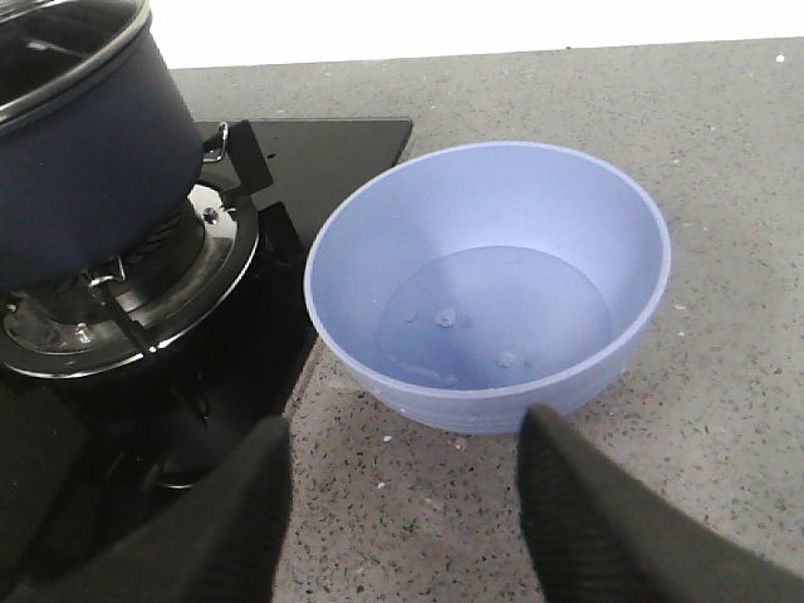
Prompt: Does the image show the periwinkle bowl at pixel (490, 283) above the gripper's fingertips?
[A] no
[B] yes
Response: B

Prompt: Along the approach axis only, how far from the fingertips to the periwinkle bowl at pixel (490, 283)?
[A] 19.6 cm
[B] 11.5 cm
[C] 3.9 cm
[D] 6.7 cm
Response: A

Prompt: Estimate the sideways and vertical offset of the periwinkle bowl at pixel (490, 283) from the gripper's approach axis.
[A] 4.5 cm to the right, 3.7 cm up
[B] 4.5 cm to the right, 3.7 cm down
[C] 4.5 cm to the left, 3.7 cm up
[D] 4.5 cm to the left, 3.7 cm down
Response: B

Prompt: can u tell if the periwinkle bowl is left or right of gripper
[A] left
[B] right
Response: B

